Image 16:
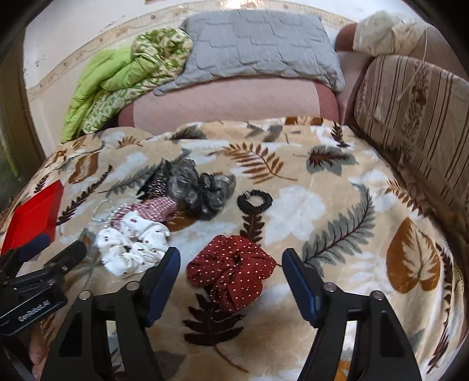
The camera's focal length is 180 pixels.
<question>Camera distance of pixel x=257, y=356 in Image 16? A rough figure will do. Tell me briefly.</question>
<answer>That's 0.11 metres.</answer>
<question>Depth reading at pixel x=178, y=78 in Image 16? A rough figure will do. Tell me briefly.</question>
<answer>The depth is 0.45 metres.</answer>
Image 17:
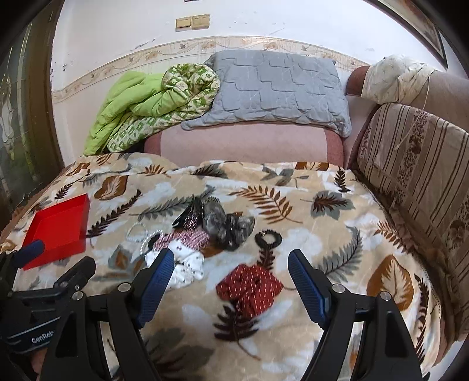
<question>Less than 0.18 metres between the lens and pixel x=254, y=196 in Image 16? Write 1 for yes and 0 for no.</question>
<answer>0</answer>
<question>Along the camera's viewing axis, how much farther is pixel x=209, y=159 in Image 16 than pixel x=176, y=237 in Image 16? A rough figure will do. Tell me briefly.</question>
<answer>It's 0.14 metres deeper.</answer>
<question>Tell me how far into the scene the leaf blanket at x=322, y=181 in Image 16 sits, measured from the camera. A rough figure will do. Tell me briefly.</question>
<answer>Close to 0.30 metres.</answer>
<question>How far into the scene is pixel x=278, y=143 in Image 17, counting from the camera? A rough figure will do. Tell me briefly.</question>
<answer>Approximately 0.60 metres.</answer>
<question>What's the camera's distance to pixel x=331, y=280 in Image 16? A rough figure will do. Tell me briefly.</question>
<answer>About 0.17 metres from the camera.</answer>
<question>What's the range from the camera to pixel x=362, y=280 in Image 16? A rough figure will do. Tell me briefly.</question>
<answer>Depth: 0.16 metres.</answer>
